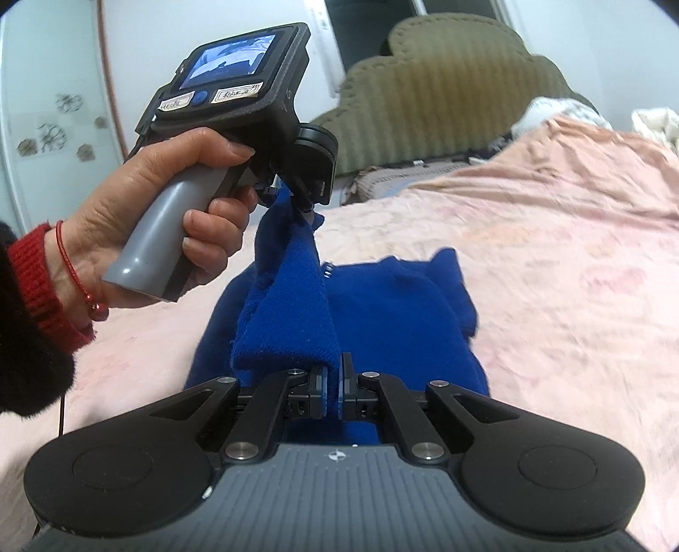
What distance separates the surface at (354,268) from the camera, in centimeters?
38.6 cm
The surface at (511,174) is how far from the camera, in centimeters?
55.0 cm
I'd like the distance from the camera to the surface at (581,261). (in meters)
0.267 m
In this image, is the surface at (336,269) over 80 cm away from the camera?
No
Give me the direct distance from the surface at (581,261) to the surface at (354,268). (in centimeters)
27.2 cm
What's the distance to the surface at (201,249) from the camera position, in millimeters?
165 mm
